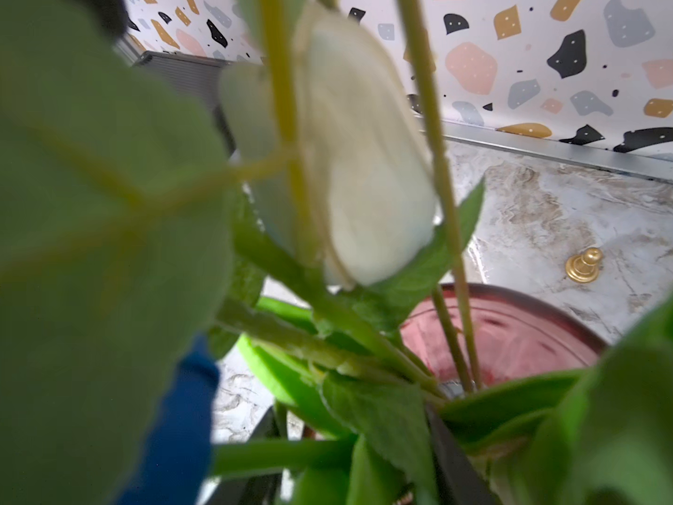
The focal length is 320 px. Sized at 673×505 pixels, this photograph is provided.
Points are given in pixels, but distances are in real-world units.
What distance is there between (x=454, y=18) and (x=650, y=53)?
168mm

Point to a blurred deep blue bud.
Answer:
[184, 428]

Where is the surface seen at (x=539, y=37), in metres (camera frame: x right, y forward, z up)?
(0.190, 0.279, 0.187)

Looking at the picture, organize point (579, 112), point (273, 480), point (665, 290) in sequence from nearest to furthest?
1. point (273, 480)
2. point (665, 290)
3. point (579, 112)

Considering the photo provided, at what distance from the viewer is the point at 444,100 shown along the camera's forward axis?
392 millimetres

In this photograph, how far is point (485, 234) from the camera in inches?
12.64

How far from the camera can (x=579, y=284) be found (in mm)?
275

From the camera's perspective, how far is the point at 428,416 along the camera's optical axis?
8.5cm

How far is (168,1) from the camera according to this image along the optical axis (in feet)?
1.632

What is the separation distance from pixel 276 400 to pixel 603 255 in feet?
1.044

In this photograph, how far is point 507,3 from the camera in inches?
10.61

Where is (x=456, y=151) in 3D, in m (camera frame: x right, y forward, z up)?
(0.146, 0.370, 0.114)

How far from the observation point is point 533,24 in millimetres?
273

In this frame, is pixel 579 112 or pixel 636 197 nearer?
pixel 636 197

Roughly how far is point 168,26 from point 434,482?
709 millimetres

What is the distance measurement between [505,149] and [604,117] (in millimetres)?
93

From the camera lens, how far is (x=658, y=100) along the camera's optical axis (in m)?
0.269
